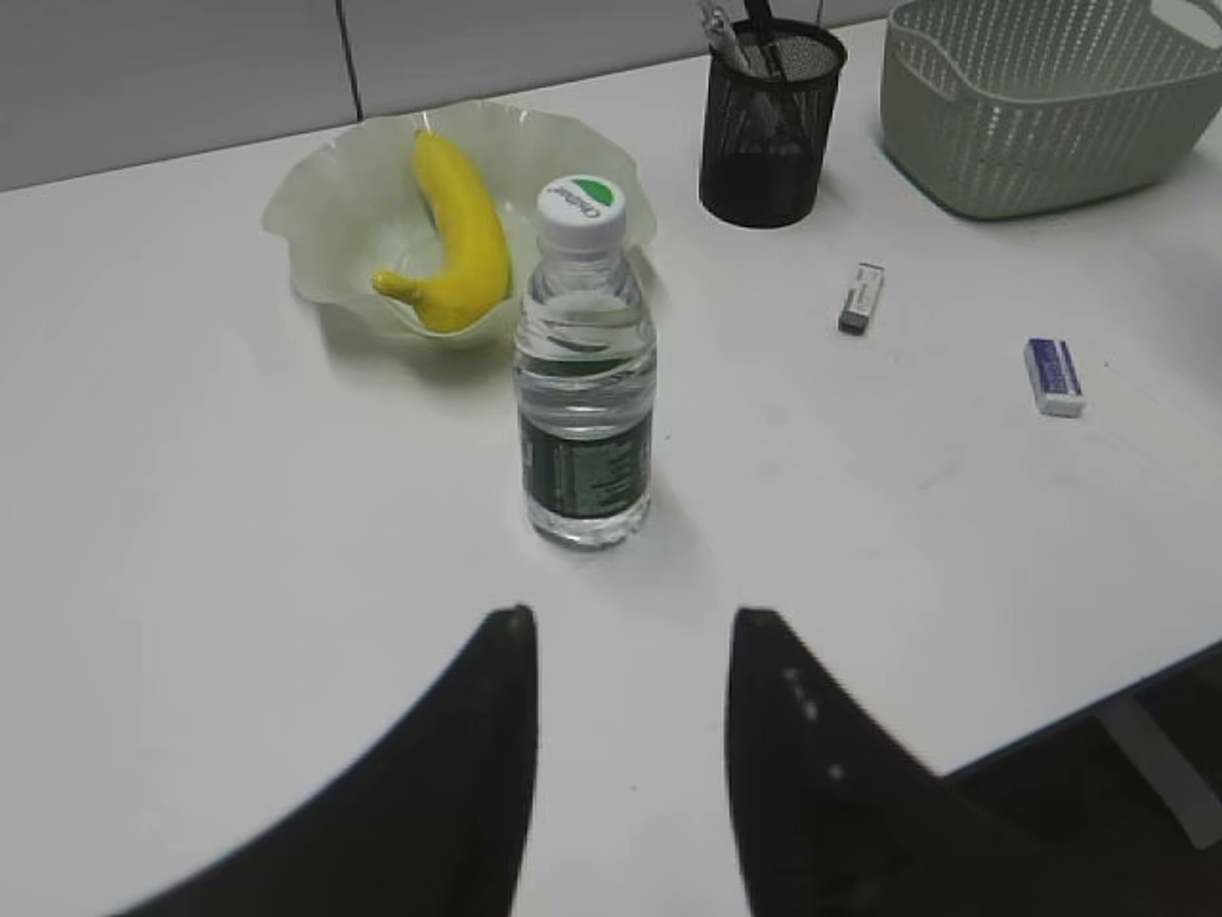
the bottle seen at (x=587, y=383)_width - 5.4 centimetres
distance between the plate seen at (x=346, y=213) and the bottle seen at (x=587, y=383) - 27.7 centimetres
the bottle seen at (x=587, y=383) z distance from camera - 34.9 centimetres
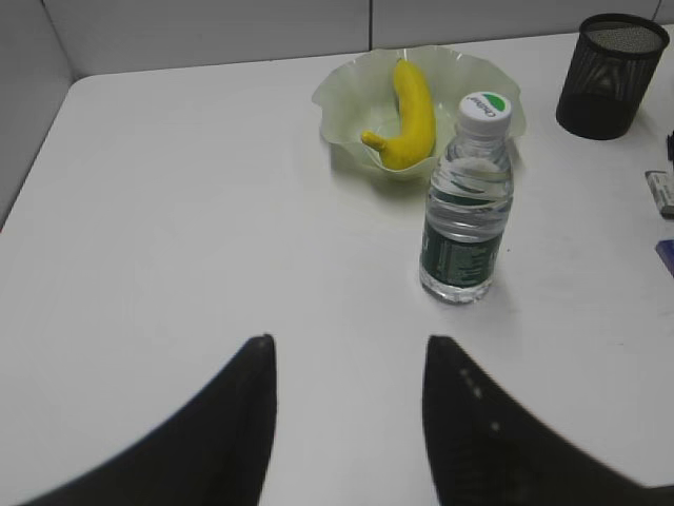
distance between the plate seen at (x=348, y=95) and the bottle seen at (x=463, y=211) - 27.7 centimetres
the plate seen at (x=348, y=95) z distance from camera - 57.1 centimetres
